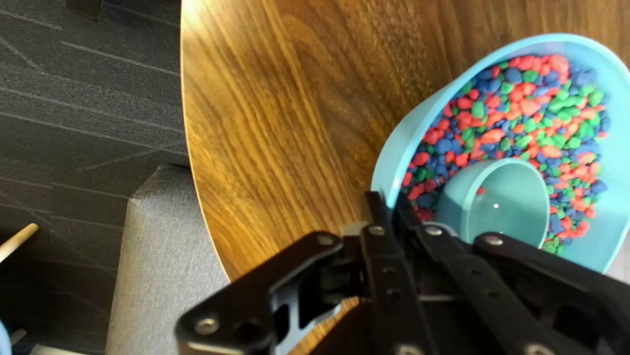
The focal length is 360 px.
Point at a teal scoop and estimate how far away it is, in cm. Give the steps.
Pixel: (510, 202)
Opposite edges: (440, 196), (549, 204)
Size in the image = √((549 - 440)² + (204 - 196)²) = 109 px
Physical size ≈ 5.7 cm
Depth = focal length · physical size / size in the image = 360 · 5.7 / 109 = 18.8 cm
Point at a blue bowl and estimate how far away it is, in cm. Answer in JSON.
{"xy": [615, 167], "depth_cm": 20.0}
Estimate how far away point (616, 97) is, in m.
0.19
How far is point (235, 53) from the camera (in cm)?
20.3
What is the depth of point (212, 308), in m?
0.09
